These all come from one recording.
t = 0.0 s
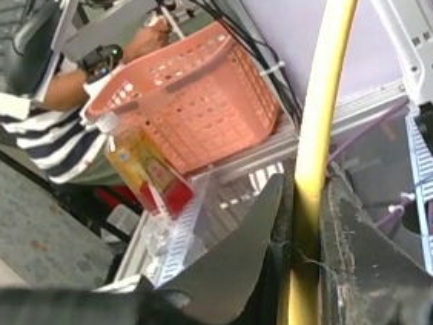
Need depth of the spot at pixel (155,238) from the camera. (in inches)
Around 37.0 in
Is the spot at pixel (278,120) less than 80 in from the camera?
Yep
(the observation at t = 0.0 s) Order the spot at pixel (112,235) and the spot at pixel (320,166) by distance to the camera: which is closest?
The spot at pixel (320,166)
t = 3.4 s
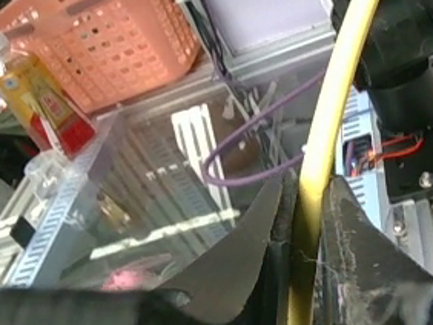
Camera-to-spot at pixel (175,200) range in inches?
Around 27.2 in
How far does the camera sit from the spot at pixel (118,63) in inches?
Around 34.7 in
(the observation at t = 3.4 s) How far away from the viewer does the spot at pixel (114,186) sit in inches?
Around 31.0 in
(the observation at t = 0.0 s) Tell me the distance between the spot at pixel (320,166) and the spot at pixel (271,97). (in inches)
Around 35.1 in
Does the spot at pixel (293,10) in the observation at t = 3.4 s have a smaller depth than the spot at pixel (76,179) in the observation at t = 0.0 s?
Yep
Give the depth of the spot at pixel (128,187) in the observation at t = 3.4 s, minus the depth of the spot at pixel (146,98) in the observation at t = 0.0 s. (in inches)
-6.9 in
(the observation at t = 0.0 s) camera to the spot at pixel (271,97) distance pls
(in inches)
Around 39.8 in
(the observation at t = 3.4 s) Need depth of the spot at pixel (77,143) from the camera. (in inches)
Around 34.3 in
